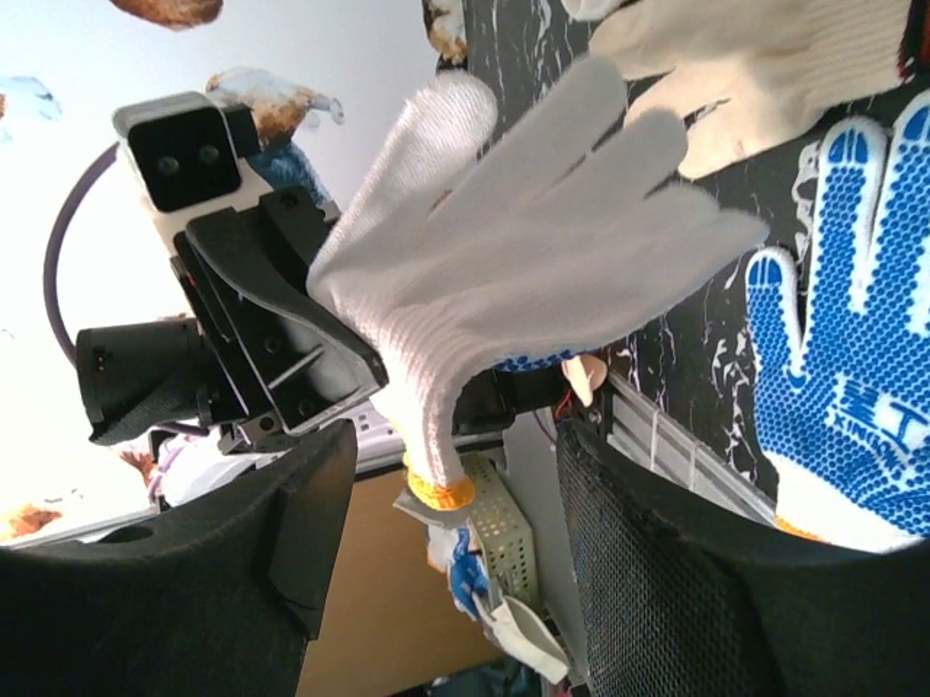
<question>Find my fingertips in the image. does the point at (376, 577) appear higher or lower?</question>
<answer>The point at (376, 577) is lower in the image.</answer>
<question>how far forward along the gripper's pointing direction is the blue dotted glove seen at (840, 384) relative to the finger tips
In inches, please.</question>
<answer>3.1 inches more.</answer>
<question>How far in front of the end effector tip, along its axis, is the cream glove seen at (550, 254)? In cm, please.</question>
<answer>5.5 centimeters along the approach axis.</answer>
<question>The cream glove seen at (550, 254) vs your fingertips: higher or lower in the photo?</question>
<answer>The cream glove seen at (550, 254) is higher in the photo.</answer>
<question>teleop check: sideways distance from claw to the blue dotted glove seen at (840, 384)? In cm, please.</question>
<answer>About 17.8 centimeters to the right.</answer>
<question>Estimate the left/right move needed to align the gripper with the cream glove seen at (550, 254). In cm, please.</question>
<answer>2.8 centimeters to the right or so.</answer>
